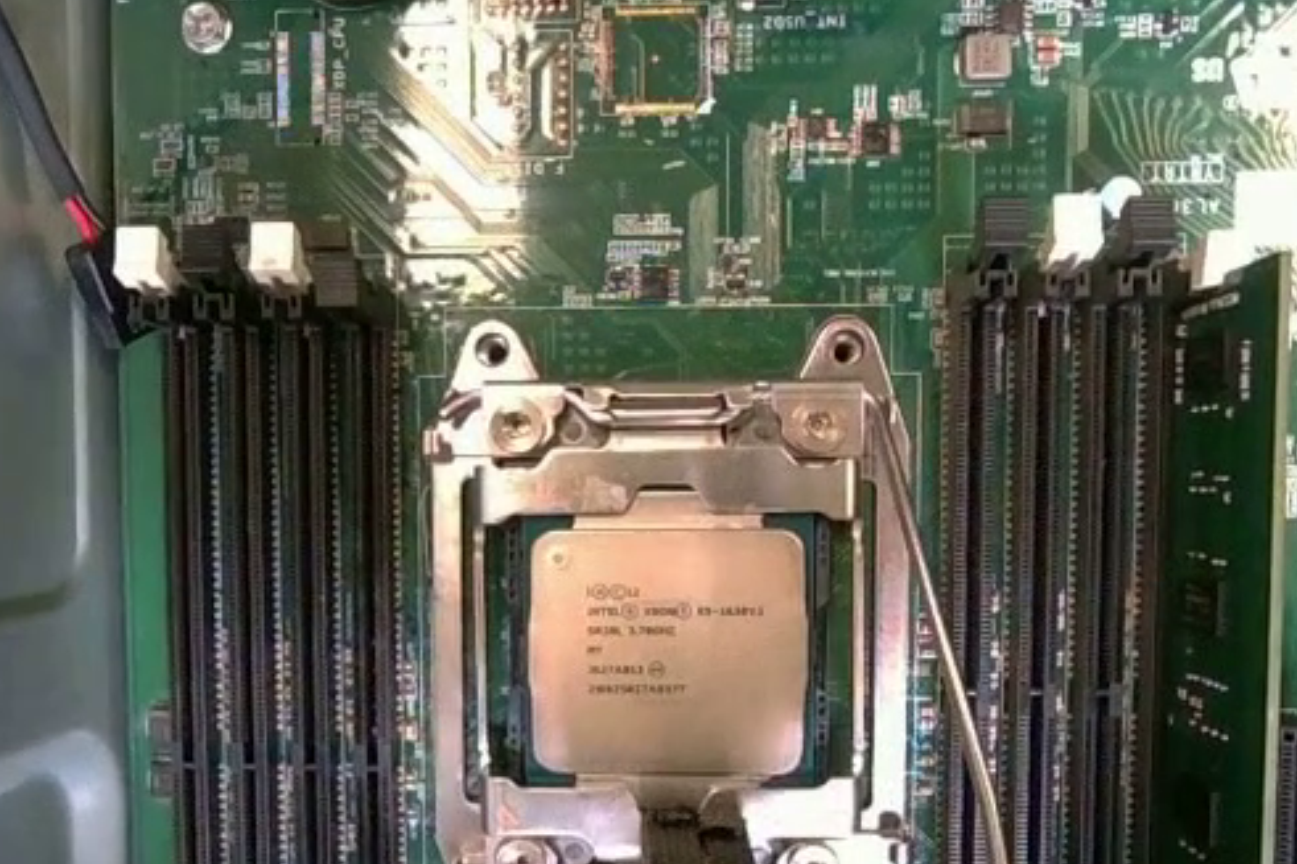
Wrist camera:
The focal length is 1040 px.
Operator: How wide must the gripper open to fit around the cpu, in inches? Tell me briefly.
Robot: Maybe 1.7 in.
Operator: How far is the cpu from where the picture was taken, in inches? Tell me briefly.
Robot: It's 6.3 in away.
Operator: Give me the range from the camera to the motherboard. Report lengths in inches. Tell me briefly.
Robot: Estimated at 6.4 in.
